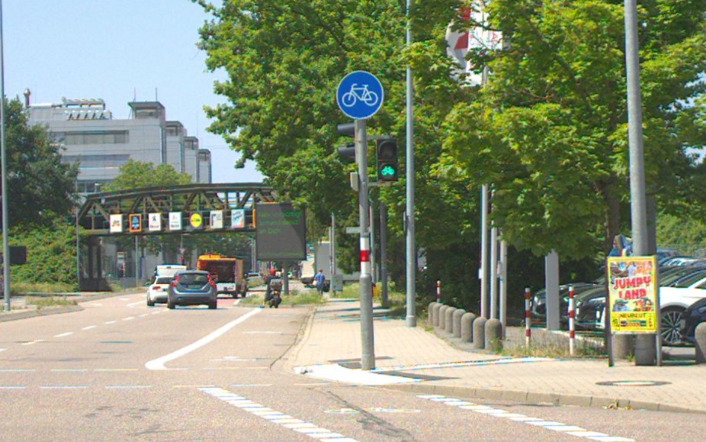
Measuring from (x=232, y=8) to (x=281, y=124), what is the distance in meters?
3.20

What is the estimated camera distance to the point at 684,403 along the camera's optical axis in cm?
2445

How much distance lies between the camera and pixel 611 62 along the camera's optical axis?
3251 centimetres

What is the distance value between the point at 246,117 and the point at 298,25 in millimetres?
12382

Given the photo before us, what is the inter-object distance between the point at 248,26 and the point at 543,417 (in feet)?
151

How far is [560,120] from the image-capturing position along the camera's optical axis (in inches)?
1272

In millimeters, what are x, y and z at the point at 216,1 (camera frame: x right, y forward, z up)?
(-3485, 66816, 5565)

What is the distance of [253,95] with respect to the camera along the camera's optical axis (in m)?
68.8

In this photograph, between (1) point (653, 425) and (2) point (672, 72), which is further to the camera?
(2) point (672, 72)

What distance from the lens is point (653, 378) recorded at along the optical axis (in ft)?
90.6

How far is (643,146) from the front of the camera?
106 ft

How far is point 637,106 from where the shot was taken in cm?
3427

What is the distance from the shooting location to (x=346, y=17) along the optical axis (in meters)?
65.6

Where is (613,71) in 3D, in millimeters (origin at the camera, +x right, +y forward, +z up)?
(3235, 32557, 1841)

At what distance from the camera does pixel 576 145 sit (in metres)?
32.2

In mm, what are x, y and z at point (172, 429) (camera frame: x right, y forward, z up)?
(-1504, 21750, -1724)

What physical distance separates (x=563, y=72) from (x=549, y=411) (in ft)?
33.2

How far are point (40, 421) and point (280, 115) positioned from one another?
146 feet

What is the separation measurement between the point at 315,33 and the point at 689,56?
33409mm
